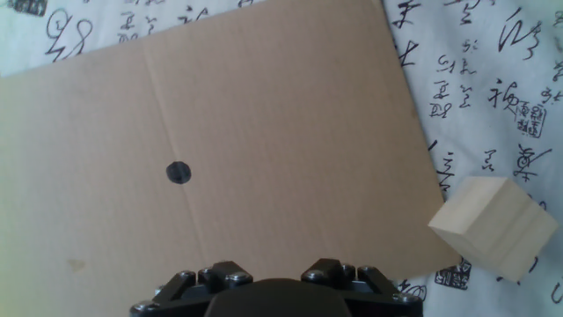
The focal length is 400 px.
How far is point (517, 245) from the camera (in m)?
0.32
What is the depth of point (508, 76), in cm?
38.6
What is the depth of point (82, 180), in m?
0.36
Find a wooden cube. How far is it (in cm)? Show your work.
Location: (491, 223)
Edges: (467, 259), (525, 191)
Size in pixels = sqrt((525 - 467)**2 + (259 - 191)**2) = 89 px
Real size ~ 7.5 cm
Distance = focal length * real size / size in pixels = 400 * 7.5 / 89 = 33.7 cm
